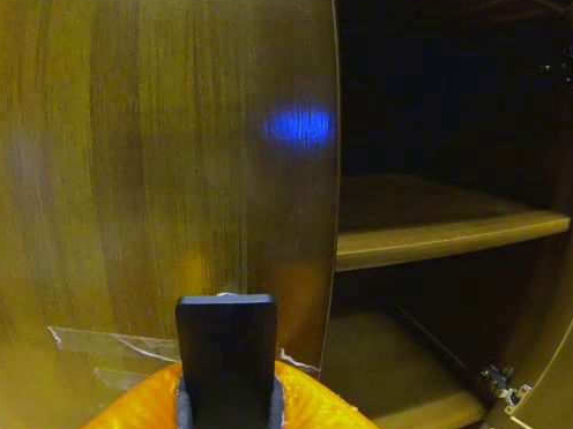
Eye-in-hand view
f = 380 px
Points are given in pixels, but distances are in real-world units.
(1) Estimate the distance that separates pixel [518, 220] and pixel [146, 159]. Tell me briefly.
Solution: They're about 24.6 centimeters apart.
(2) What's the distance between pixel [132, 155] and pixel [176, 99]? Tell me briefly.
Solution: About 2.8 centimeters.
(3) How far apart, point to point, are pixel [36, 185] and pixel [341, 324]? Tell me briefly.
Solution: Close to 49.7 centimeters.
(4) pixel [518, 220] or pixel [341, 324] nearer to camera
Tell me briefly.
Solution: Pixel [518, 220].
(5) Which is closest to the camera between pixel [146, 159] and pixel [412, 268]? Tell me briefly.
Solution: Pixel [146, 159], by the look of it.
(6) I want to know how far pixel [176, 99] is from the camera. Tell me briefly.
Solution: I'd say 12.1 centimeters.
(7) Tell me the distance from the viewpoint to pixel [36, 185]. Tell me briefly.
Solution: 12.3 centimeters from the camera.
